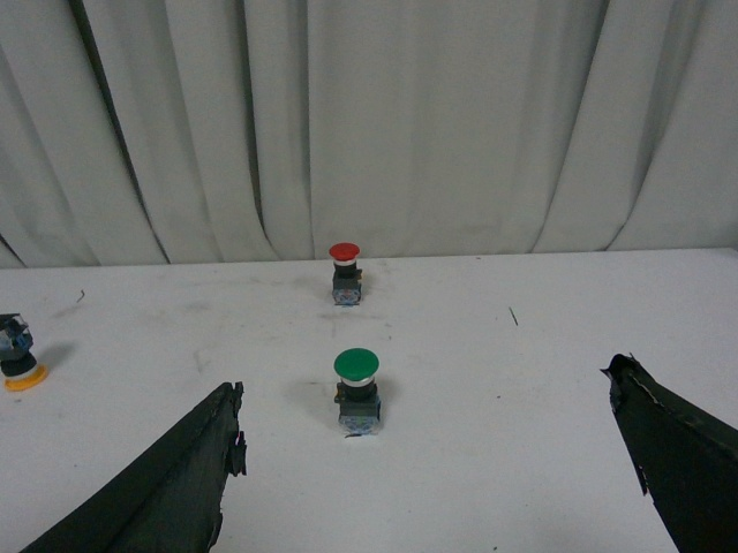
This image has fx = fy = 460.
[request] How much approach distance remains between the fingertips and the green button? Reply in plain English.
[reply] Along where the gripper points, the separation between its tips and the green button is 223 mm.
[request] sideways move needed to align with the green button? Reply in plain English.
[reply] Laterally, the green button lies away from the gripper tips by 18 mm left.
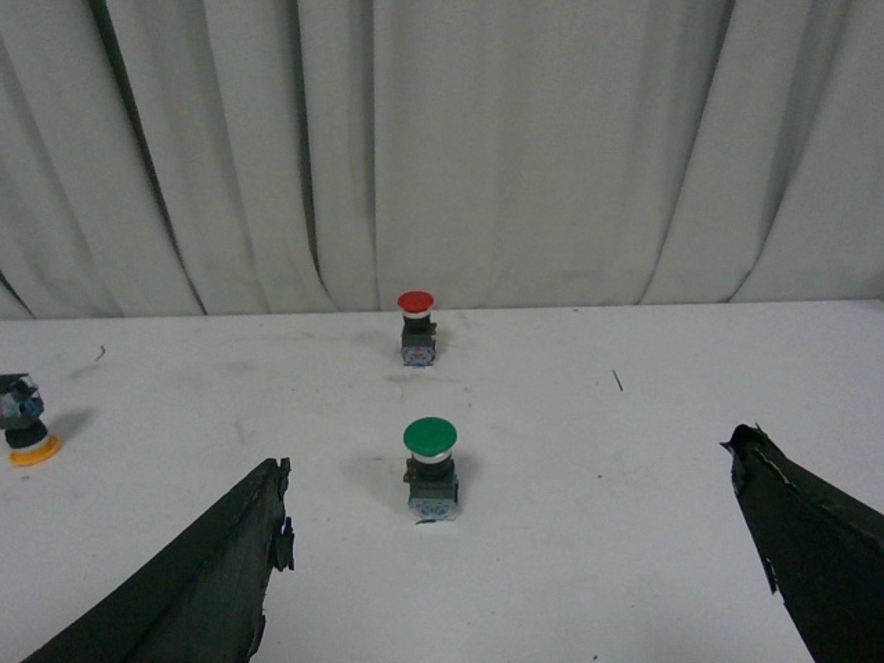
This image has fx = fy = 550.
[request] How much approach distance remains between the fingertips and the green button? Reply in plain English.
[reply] Along where the gripper points, the separation between its tips and the green button is 224 mm.
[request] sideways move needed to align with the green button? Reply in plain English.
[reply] Laterally, the green button lies away from the gripper tips by 17 mm left.
